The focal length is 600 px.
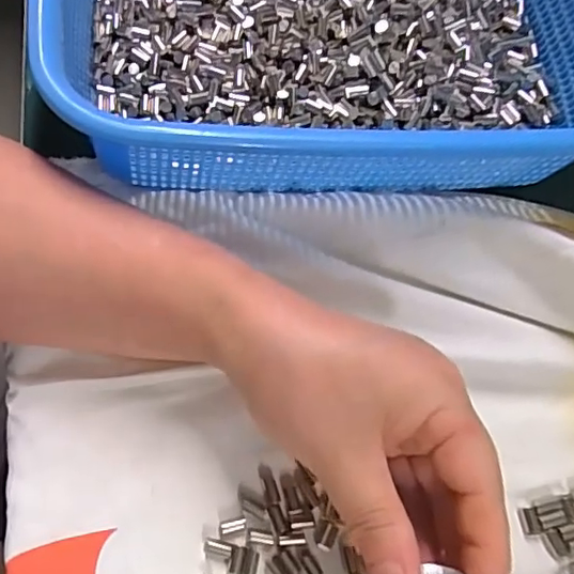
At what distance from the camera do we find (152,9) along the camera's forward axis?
0.314 metres

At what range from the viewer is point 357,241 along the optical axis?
28.6 centimetres

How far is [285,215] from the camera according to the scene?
294 mm

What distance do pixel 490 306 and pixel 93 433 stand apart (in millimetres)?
190

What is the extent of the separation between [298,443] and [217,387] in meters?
0.067

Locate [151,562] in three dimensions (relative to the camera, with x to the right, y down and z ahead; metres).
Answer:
(-0.057, 0.112, 0.240)

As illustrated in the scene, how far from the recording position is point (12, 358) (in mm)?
257

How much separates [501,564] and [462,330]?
10.4 cm

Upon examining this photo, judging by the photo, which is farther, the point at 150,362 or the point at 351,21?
the point at 351,21

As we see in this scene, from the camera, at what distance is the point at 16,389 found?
0.251 m

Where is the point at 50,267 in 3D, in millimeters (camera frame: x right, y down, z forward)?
(-93, -8, 218)

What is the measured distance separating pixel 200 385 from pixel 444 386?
0.106 meters

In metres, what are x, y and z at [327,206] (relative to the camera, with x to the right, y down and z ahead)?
(0.016, -0.038, 0.289)

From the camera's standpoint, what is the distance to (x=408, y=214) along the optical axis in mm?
286

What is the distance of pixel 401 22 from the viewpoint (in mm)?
330

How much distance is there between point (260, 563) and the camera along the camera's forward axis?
247mm

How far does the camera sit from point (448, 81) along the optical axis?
32.8 cm

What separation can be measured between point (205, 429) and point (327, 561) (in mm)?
72

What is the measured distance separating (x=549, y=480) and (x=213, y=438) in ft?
0.477
